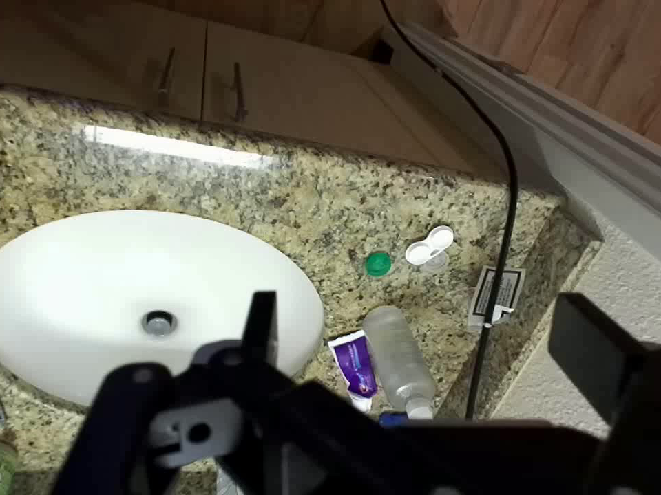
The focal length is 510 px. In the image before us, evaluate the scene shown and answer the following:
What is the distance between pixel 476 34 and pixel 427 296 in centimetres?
96.7

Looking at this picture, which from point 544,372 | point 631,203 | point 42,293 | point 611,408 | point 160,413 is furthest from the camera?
point 544,372

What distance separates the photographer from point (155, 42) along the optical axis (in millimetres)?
668

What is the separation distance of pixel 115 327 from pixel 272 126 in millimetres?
307

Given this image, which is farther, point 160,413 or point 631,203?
point 631,203

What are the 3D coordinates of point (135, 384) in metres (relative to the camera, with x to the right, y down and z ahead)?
(-0.040, 0.028, 0.102)

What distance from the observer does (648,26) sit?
1426 mm

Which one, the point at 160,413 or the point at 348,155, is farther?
the point at 348,155

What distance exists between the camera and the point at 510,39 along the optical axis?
137.1cm

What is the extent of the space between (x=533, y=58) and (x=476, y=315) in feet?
3.405

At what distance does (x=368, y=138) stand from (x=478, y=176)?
0.436 ft

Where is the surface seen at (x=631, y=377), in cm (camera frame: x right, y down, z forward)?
(6.7, 2.9, 11.4)

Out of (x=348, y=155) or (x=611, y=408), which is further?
(x=348, y=155)

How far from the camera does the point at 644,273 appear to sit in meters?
0.501

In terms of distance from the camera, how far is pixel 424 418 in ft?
1.799

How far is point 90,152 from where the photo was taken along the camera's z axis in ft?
1.550

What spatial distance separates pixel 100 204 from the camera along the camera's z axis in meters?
0.504

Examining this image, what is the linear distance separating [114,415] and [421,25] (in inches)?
52.50

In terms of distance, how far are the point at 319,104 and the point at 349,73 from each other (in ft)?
0.729

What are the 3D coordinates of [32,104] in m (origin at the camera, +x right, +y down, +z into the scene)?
(-0.261, -0.125, 0.440)

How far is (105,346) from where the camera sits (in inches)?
24.31

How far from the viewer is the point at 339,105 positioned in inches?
26.38

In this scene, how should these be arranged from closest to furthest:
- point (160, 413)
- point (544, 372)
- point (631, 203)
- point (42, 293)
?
point (160, 413) < point (631, 203) < point (42, 293) < point (544, 372)
